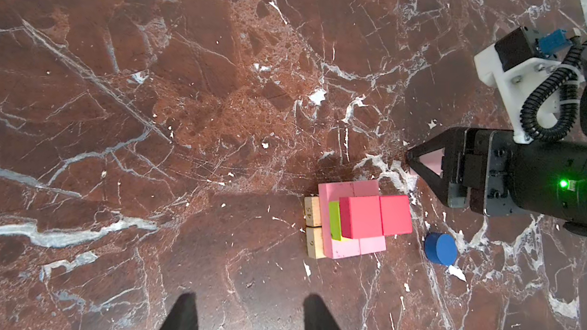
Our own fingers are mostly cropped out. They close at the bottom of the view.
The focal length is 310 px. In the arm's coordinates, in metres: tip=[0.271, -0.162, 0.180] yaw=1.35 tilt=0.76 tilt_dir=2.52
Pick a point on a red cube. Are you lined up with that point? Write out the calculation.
Red cube: pixel (360, 209)
Going straight down, the gripper lands at: (175, 252)
Offset right in the image ~ 0.134 m
Offset up in the image ~ 0.030 m
Image right, in the arm's axes = (cos(yaw), sin(yaw)) = (cos(1.35), sin(1.35)) = (0.219, 0.976)
Image up, in the arm's axes = (-sin(yaw), cos(yaw)) = (-0.976, 0.219)
Move = offset right * image right + offset up * image up = 0.134 * (0.219, 0.976) + 0.030 * (-0.976, 0.219) = (0.000, 0.137) m
New position = tip + move = (0.271, -0.162) + (0.000, 0.137) = (0.271, -0.025) m
Distance to move = sqrt(0.000**2 + 0.137**2) = 0.137 m
Lined up (within 0.02 m)? 0.137 >= 0.02, so no
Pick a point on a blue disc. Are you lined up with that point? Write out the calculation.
Blue disc: pixel (440, 248)
Going straight down, the gripper lands at: (175, 252)
Offset right in the image ~ 0.270 m
Offset up in the image ~ -0.007 m
Image right, in the arm's axes = (cos(yaw), sin(yaw)) = (cos(1.35), sin(1.35)) = (0.219, 0.976)
Image up, in the arm's axes = (-sin(yaw), cos(yaw)) = (-0.976, 0.219)
Move = offset right * image right + offset up * image up = 0.270 * (0.219, 0.976) + (-0.007) * (-0.976, 0.219) = (0.066, 0.262) m
New position = tip + move = (0.271, -0.162) + (0.066, 0.262) = (0.337, 0.100) m
Distance to move = sqrt(0.066**2 + 0.262**2) = 0.270 m
Lined up (within 0.02 m)? 0.270 >= 0.02, so no
